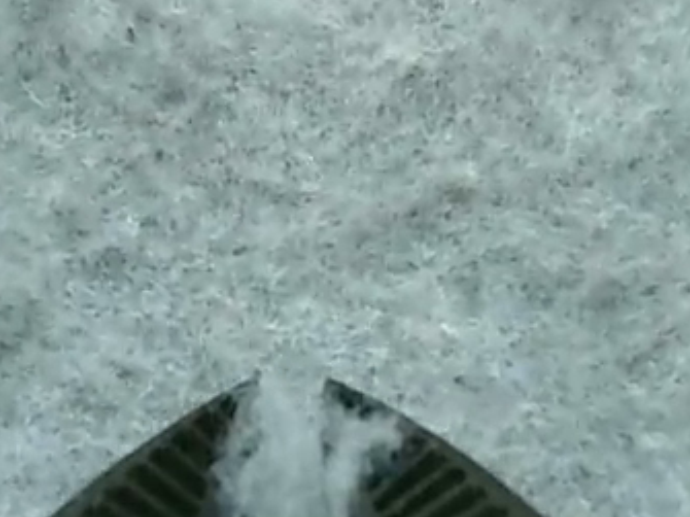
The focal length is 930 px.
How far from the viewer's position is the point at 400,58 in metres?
0.14

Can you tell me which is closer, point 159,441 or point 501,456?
point 159,441

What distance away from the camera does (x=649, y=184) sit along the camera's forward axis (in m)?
0.14

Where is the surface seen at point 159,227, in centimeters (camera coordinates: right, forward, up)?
(-2.8, 14.0, 0.5)

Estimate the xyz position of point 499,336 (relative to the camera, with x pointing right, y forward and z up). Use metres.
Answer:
(0.023, 0.139, -0.012)

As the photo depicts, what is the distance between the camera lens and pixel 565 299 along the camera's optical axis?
5.51 inches

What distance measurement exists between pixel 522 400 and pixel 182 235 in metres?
0.06

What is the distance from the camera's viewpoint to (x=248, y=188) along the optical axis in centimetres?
14.1

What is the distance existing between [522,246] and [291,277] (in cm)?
3.5

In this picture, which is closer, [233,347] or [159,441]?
[159,441]

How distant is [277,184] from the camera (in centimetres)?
14.1

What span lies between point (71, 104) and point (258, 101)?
2.9 cm

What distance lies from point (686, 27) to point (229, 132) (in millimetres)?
73

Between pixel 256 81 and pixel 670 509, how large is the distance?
0.09 meters

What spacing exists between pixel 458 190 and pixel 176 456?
2.32 inches

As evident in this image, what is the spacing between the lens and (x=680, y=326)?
0.14 m

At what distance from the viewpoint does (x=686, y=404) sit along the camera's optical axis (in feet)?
0.45

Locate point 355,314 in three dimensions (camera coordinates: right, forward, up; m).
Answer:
(0.002, 0.138, -0.008)

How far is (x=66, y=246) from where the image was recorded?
139 mm

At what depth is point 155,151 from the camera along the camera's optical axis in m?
0.14

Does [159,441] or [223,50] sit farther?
[223,50]
